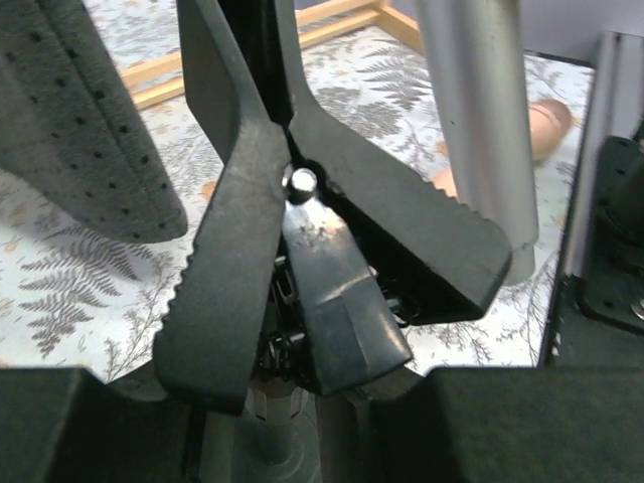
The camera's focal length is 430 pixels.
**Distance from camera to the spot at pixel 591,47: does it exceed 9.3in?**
yes

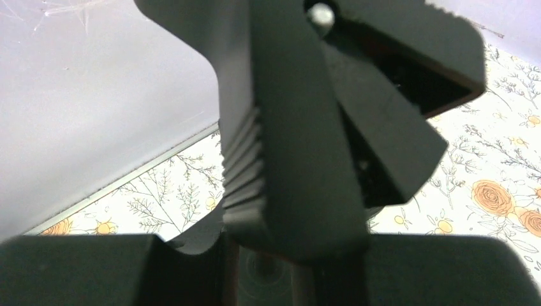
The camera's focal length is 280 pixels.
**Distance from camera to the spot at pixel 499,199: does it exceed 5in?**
yes

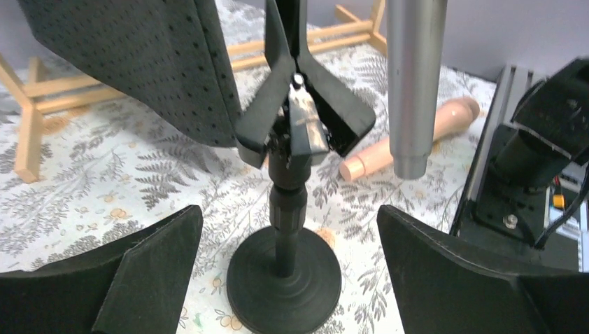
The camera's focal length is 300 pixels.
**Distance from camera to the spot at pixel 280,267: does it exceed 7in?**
yes

